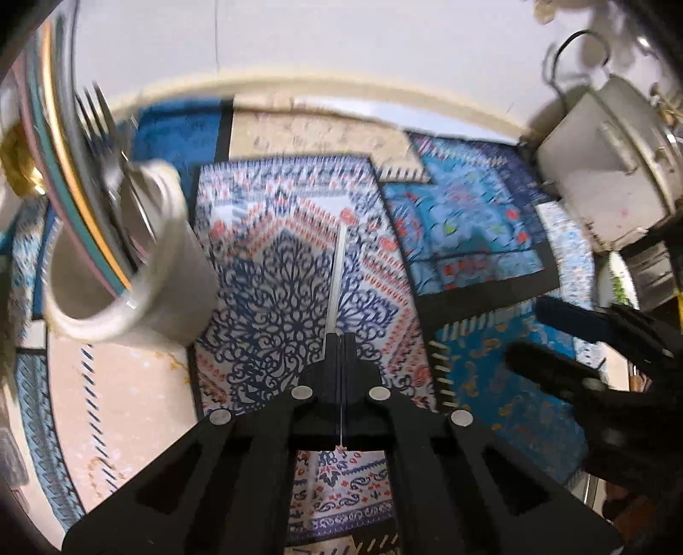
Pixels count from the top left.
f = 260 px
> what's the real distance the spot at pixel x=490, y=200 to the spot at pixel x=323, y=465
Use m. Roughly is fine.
about 0.33 m
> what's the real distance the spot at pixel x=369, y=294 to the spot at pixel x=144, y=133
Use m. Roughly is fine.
about 0.32 m
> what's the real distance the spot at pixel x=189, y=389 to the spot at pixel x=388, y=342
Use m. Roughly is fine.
about 0.15 m
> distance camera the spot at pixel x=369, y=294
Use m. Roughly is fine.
about 0.20 m
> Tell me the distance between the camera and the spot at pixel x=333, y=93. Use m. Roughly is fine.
about 0.26 m
